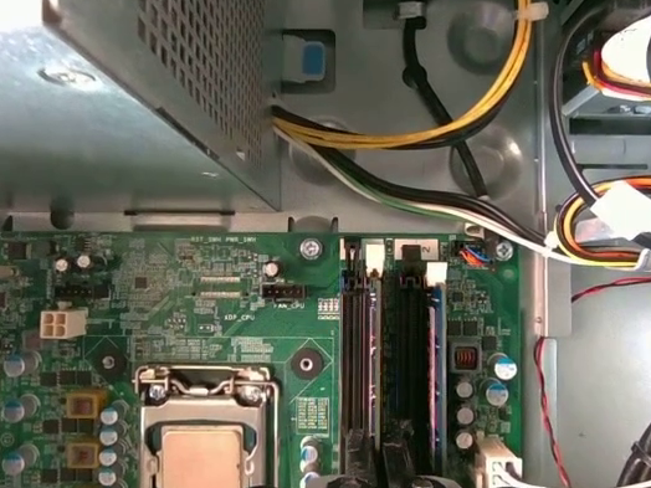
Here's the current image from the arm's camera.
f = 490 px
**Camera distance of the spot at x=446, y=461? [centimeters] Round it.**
Looks like 16 cm.

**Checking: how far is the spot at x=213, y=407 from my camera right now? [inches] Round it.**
Close to 7 in.

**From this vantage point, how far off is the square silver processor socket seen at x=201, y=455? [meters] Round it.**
Looks like 0.18 m.

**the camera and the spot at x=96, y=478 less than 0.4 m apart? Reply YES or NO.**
YES

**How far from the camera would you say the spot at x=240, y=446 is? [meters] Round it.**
I'd estimate 0.18 m.

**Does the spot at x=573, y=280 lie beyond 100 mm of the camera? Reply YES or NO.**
YES

